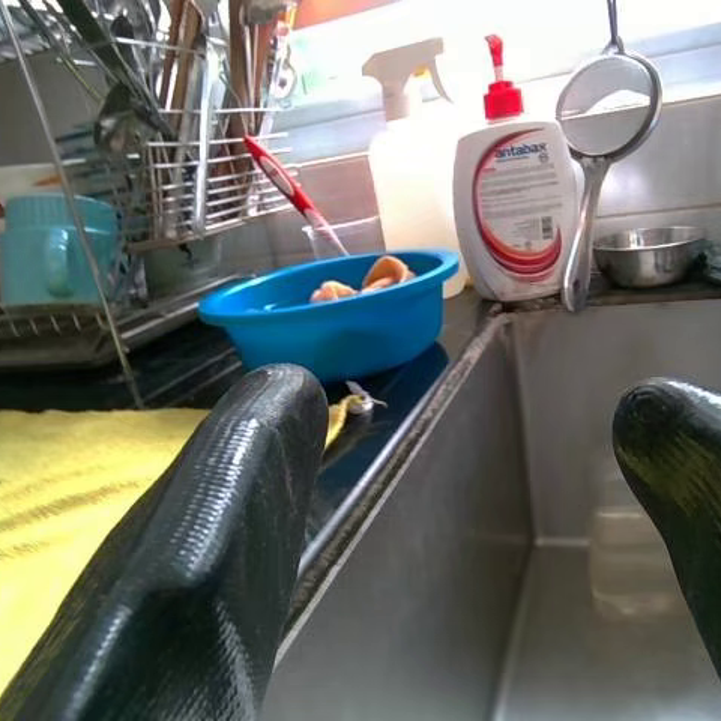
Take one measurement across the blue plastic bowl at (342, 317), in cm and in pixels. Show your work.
Actual size ≈ 12.6 cm
Endpoints: (232, 341), (443, 297)
Apparent size = sqrt((443 - 232)^2 + (341 - 297)^2) = 216 px
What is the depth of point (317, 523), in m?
0.215
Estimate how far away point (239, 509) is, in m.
0.062
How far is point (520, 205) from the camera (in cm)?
44.3
